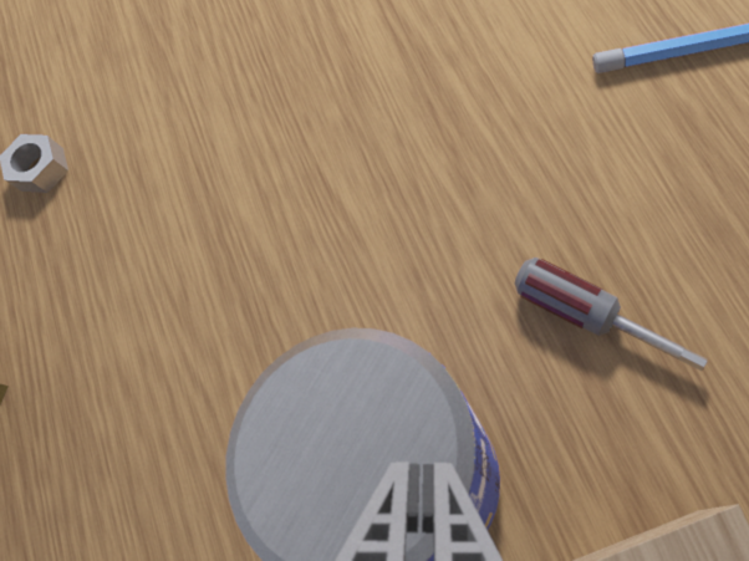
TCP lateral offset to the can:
2.0 centimeters left
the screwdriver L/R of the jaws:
Right
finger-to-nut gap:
31.8 centimeters
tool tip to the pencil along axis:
21.9 centimeters
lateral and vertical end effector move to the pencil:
14.7 centimeters right; 9.5 centimeters up
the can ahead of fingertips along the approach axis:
3.0 centimeters
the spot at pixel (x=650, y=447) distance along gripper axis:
12.3 centimeters
